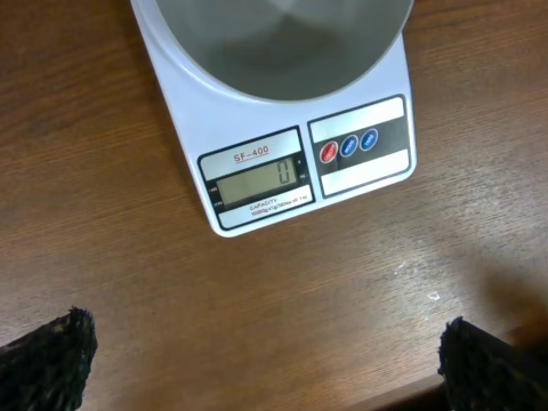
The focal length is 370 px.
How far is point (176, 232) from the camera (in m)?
0.264
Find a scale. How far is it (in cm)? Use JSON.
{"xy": [282, 70], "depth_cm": 20.2}
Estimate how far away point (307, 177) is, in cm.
25.2
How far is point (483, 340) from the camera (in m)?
0.082
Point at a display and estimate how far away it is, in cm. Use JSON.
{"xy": [267, 178], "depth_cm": 24.6}
